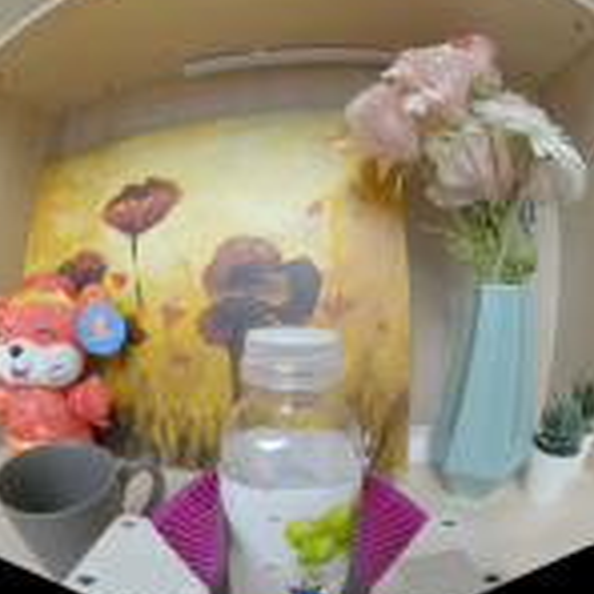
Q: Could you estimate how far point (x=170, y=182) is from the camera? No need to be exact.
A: 37 centimetres
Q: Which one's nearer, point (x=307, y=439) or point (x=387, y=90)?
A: point (x=307, y=439)
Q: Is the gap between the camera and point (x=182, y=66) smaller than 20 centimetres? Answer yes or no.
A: no
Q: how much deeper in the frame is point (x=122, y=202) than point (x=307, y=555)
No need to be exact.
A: 28 centimetres
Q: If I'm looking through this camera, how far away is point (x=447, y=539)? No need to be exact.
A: 8 centimetres
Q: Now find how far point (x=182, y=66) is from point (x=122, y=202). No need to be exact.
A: 21 centimetres
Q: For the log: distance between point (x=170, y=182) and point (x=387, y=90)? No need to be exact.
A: 26 centimetres
